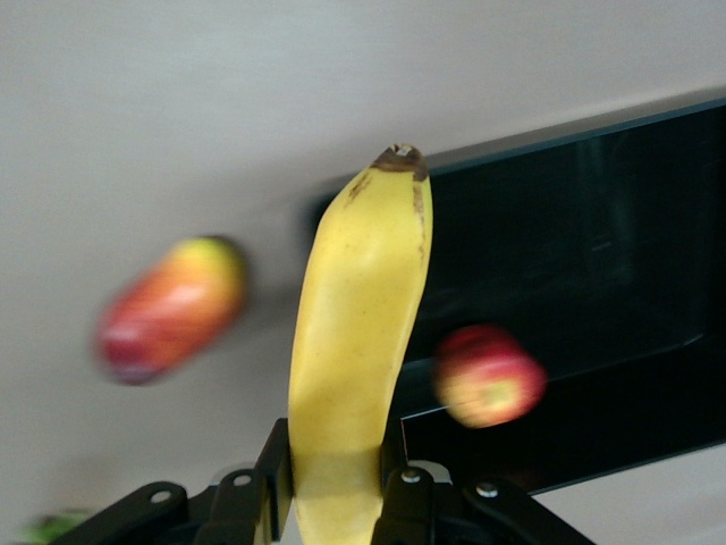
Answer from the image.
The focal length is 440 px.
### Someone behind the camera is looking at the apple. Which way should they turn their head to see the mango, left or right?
left

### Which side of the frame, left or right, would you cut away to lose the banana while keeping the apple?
left

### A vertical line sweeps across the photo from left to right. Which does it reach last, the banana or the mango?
the banana

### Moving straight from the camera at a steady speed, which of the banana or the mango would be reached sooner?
the banana

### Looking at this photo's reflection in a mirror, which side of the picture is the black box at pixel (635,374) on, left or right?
left

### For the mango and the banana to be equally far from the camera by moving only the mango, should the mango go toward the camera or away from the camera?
toward the camera

